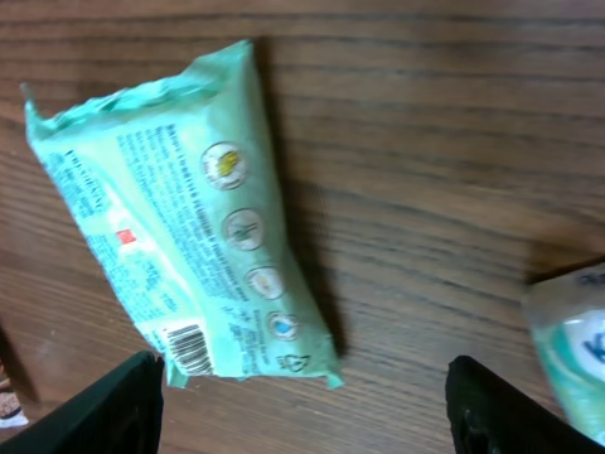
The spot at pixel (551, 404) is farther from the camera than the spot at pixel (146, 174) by 0.03 m.
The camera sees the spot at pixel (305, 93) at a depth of 0.13 m.
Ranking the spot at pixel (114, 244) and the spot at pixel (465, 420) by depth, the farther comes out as the spot at pixel (114, 244).
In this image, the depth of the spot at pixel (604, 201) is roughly 0.11 m.
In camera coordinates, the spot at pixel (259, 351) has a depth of 0.15 m.
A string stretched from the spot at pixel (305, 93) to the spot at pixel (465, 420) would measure 0.10 m.
